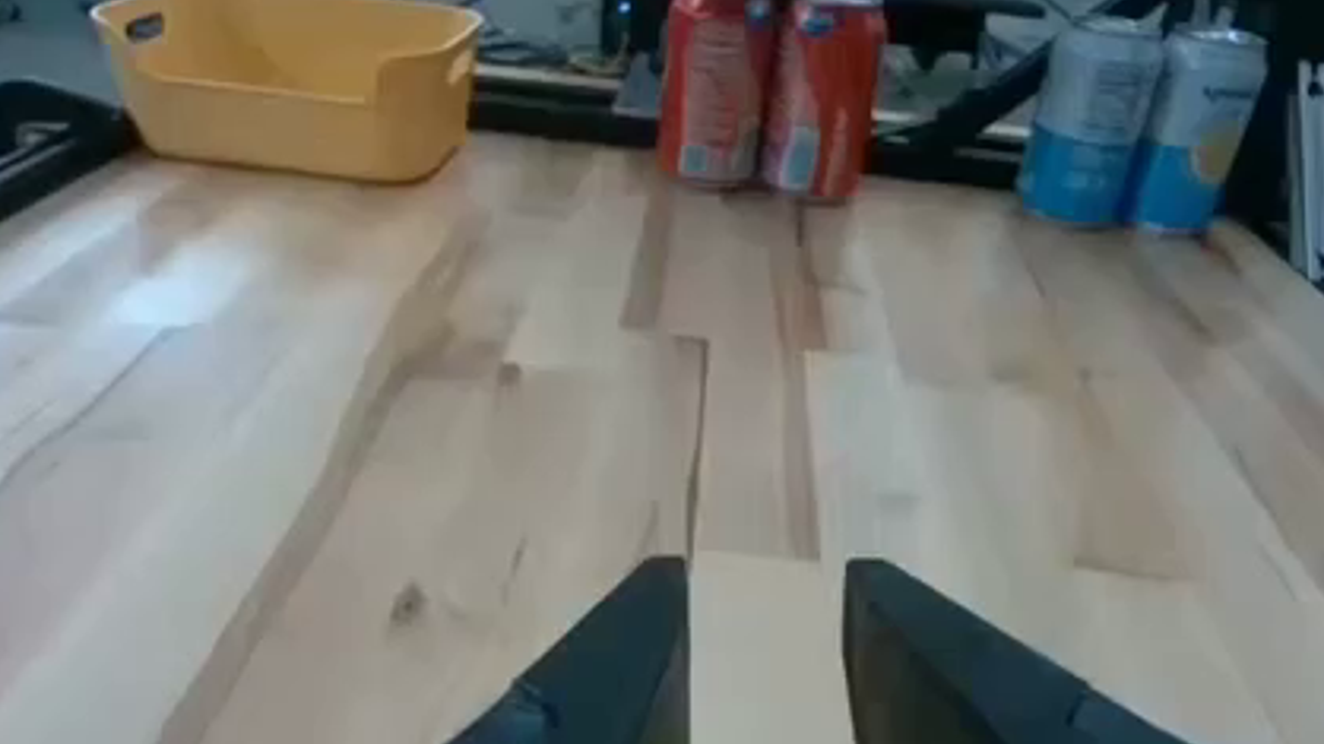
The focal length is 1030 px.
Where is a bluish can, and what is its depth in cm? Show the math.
Location: (1094, 106)
Edge pixels: (1063, 219), (1117, 20)
Size in the image = √((1117 − 1063)² + (219 − 20)²) = 206 px
Actual size ≈ 12.1 cm
Depth = focal length × actual size ÷ size in the image = 1030 × 12.1 ÷ 206 = 60.5 cm
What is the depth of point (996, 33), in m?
1.089
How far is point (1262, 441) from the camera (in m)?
0.446
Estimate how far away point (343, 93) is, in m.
0.711
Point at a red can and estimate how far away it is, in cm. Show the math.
Location: (834, 33)
Edge pixels: (776, 85), (873, 102)
Size in the image = √((873 − 776)² + (102 − 85)²) = 98 px
Actual size ≈ 6.0 cm
Depth = focal length × actual size ÷ size in the image = 1030 × 6.0 ÷ 98 = 63.1 cm
